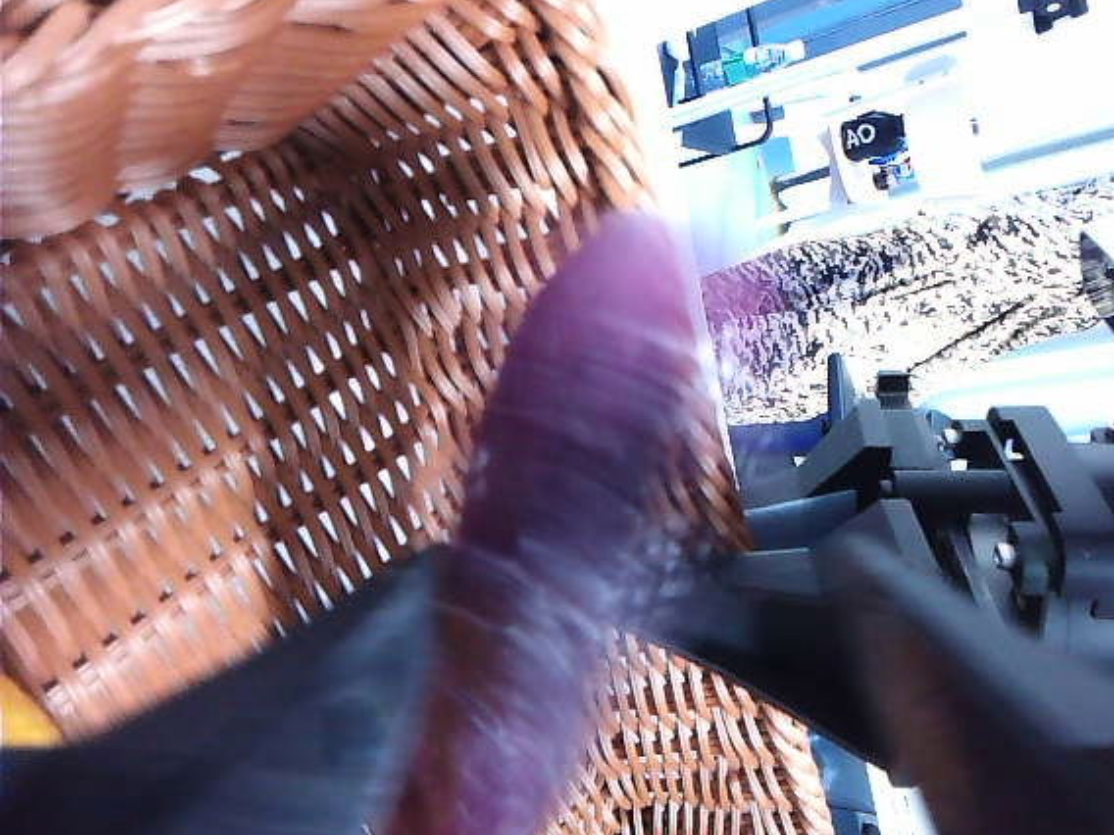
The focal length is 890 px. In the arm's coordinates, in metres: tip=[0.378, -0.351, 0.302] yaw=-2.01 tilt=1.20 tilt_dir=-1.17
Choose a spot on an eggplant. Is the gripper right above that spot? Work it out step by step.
Eggplant: at (567, 508)
Spot straight below the gripper: (113, 639)
Error right in the image ≈ 0.000 m
Error up in the image ≈ 0.012 m
Image right, in the arm's axes = (cos(yaw), sin(yaw)) = (cos(-2.01), sin(-2.01)) = (-0.425, -0.905)
Image up, in the arm's axes = (-sin(yaw), cos(yaw)) = (0.905, -0.425)
Move = error right × image right + error up × image up = 0.000 × (-0.425, -0.905) + 0.012 × (0.905, -0.425) = (0.011, -0.005) m
New position = tip + move = (0.378, -0.351) + (0.011, -0.005) = (0.389, -0.356) m
Distance to move = √(0.011² + (-0.005)²) = 0.012 m
Lined up (within 0.02 m)? 0.012 < 0.02, so yes
